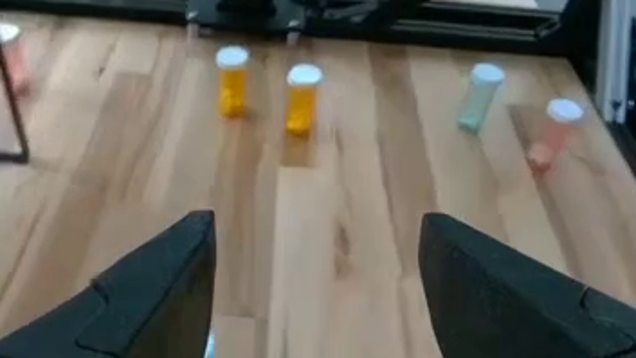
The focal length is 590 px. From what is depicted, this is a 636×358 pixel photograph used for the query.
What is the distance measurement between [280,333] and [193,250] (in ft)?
1.045

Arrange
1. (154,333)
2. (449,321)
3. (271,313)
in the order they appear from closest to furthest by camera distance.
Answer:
(154,333), (449,321), (271,313)

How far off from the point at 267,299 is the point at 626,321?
0.349 metres

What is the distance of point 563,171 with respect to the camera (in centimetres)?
53.4

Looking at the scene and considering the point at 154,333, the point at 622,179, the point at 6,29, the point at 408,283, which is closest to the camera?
the point at 154,333

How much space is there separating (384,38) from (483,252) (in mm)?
577

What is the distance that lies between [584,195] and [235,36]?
0.374 meters

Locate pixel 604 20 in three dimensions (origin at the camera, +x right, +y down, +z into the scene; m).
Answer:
(0.291, -0.162, 0.604)

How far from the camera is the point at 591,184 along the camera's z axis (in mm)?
527

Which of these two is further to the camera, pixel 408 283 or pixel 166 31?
pixel 166 31

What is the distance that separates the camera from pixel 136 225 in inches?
17.03

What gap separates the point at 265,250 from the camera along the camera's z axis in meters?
0.433

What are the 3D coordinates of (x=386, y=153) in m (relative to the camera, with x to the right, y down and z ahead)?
(0.059, -0.023, 0.523)

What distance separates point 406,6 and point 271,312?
374mm

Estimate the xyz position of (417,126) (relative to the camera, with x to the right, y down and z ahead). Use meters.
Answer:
(0.091, -0.050, 0.554)

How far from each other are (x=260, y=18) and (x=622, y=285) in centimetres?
41.2

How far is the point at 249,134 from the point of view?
517 mm

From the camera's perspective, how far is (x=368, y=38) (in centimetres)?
64.1

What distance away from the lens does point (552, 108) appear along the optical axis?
0.498 meters

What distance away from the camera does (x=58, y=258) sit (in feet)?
1.329

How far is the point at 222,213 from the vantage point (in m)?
0.453

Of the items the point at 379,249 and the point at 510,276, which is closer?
the point at 510,276
